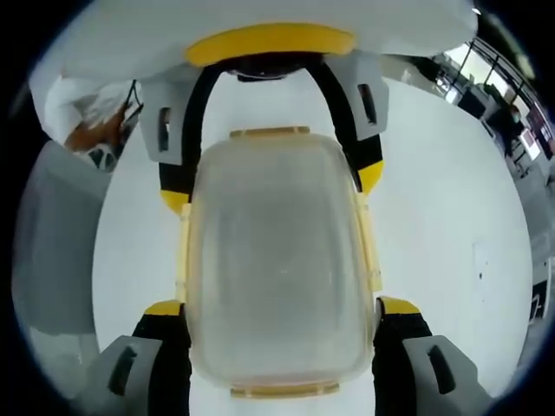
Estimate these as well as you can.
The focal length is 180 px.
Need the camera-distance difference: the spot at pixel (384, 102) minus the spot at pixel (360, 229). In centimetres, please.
-6.6 centimeters
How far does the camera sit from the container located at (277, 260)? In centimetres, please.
13.1 centimeters
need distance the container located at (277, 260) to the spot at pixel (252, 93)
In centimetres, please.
28.5 centimeters
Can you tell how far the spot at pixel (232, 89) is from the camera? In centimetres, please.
27.7 centimeters
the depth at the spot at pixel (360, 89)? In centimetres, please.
7.0 centimeters
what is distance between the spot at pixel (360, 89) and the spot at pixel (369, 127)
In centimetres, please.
2.2 centimeters
